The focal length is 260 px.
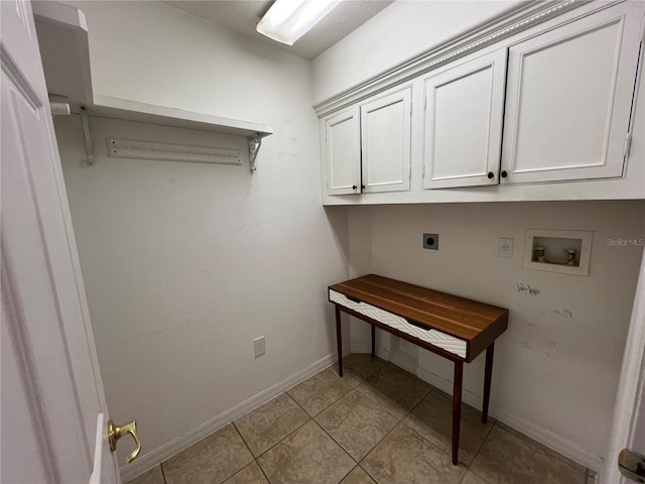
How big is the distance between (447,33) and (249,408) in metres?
2.45

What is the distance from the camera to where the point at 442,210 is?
5.69ft

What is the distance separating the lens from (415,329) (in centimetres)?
143

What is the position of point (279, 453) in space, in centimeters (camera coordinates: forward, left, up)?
(148, 25, -122)

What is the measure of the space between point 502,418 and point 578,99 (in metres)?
1.77

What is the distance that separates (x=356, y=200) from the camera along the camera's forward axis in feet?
5.87

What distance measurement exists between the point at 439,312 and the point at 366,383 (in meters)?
0.92

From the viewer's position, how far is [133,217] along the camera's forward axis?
1.28 m

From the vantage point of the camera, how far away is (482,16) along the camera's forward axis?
106cm

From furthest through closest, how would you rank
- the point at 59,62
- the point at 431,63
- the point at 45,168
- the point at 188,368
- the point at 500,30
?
the point at 188,368 > the point at 431,63 > the point at 500,30 > the point at 59,62 > the point at 45,168

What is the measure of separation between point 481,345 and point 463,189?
785 mm

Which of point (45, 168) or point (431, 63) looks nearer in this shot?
point (45, 168)

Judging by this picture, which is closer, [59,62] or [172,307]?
[59,62]

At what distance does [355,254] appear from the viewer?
7.50 ft

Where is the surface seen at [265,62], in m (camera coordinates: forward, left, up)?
(1.65, 0.37, 1.16)

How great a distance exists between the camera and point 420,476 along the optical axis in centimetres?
132

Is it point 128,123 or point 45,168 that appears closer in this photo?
point 45,168

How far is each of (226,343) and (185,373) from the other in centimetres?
26

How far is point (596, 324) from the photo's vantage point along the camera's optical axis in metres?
1.25

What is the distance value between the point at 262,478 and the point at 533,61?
7.54 feet

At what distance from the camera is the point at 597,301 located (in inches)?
48.6

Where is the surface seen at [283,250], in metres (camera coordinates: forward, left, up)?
(1.86, 0.28, -0.06)

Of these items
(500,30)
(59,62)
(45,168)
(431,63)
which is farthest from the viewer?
(431,63)
